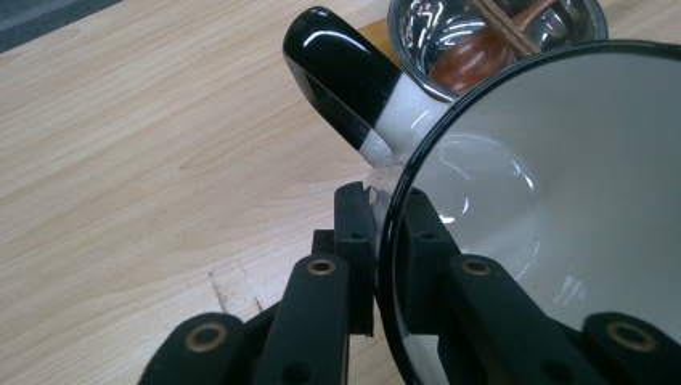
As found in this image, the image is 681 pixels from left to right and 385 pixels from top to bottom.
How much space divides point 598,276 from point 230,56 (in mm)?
279

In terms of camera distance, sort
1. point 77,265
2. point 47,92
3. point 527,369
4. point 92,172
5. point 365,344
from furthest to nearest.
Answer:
point 47,92 → point 92,172 → point 77,265 → point 365,344 → point 527,369

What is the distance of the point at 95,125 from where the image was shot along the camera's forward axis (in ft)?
0.874

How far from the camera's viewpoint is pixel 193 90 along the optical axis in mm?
273

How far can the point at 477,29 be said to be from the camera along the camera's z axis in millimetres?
250

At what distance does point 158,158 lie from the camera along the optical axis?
254 millimetres

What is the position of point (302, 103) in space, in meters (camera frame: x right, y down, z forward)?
(-0.028, -0.067, 0.264)

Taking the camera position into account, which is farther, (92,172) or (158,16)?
(158,16)

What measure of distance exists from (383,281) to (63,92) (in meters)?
0.322

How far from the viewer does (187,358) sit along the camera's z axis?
0.173ft

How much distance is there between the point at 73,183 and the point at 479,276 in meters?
0.288

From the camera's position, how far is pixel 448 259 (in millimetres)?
77

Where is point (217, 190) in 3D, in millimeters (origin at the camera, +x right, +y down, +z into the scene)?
(-86, -1, 244)

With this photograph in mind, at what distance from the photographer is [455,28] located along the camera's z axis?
0.256m

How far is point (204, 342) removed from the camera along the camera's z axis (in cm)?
5.6

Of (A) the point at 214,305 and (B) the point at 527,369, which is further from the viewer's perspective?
(A) the point at 214,305

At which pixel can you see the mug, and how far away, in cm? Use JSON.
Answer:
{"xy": [564, 217], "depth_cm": 13.0}
